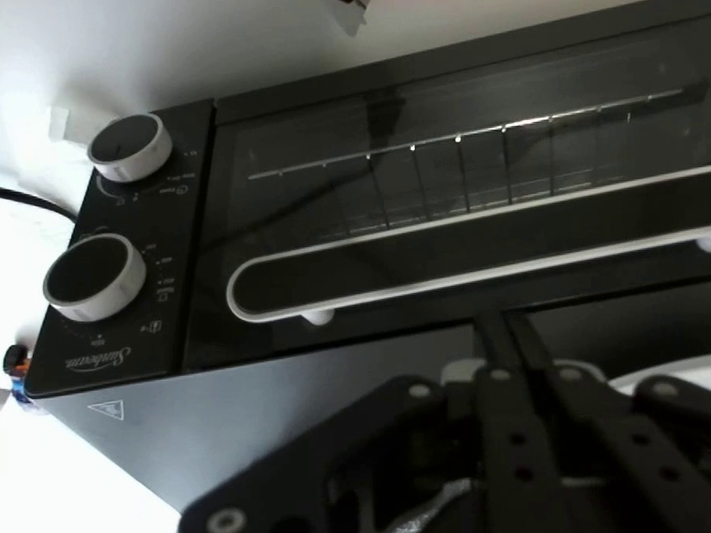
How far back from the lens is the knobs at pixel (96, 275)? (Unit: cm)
About 25.7 centimetres.
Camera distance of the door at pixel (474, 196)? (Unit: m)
About 0.279 metres.
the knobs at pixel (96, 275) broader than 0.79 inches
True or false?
True.
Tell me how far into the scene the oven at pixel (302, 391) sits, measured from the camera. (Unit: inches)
About 9.9 inches.
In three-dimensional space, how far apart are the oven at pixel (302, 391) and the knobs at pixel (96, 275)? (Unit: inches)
About 4.2 inches.
